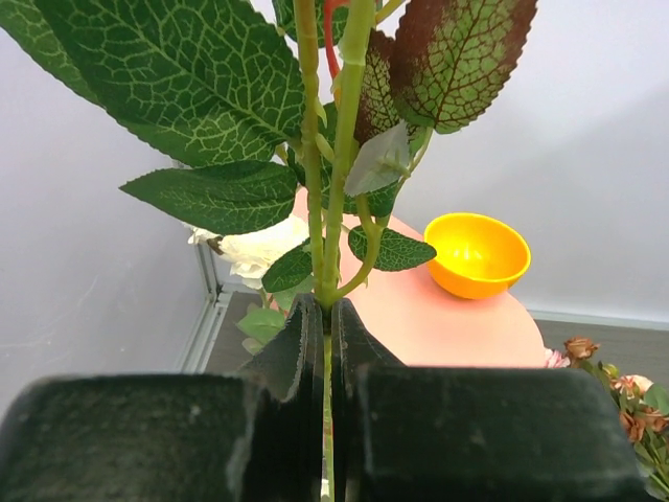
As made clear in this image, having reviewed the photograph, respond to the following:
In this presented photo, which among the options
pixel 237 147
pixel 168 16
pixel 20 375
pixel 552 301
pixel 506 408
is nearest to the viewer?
pixel 506 408

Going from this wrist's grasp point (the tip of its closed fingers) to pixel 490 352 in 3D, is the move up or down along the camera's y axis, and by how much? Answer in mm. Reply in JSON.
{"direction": "down", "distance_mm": 79}

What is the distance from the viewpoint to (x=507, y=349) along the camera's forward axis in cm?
40.4

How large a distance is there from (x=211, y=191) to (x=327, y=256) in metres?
0.039

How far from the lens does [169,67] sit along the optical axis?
7.9 cm

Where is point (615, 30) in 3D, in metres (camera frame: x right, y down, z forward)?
(0.389, -0.309, 0.565)

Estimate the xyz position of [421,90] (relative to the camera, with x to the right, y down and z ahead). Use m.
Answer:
(0.017, -0.031, 0.079)

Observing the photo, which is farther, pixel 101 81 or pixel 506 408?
pixel 101 81

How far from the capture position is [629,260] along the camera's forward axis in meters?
0.817

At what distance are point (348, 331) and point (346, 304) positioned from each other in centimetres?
2.6

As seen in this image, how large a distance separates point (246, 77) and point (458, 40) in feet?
0.137

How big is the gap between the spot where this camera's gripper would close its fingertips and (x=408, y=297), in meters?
0.313

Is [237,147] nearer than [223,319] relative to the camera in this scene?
Yes

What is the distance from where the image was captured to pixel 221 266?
0.919 metres

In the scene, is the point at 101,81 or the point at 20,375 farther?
the point at 20,375

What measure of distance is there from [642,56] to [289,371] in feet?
2.427

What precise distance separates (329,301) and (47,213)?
43.7cm

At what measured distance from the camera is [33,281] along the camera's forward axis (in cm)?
42.6

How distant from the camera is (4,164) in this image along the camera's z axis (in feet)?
1.237

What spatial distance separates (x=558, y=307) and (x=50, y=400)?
3.410 feet

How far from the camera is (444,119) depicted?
81 mm

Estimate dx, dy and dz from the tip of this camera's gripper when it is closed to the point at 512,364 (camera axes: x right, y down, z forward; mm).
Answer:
(173, 88, 242)

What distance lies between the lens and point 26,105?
395 mm

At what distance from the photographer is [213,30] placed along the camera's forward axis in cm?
7.6

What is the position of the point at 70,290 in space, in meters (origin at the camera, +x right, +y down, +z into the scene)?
(-0.316, 0.044, 0.484)

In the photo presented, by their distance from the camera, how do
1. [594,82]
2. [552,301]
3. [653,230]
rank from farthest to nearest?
1. [552,301]
2. [653,230]
3. [594,82]

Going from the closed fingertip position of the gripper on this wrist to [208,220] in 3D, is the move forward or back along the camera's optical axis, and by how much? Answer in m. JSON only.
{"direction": "back", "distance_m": 0.040}
